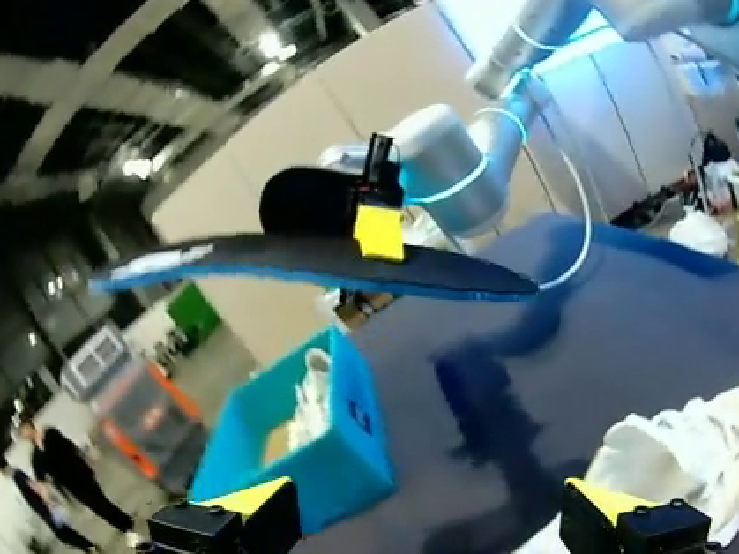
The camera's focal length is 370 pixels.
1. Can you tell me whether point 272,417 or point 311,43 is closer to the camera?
Point 272,417, by the look of it.
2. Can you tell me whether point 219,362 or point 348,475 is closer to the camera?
Point 348,475, by the look of it.
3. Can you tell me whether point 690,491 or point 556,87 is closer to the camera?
Point 690,491, by the look of it.
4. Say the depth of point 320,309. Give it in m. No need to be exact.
Point 320,309 sits about 1.9 metres away.
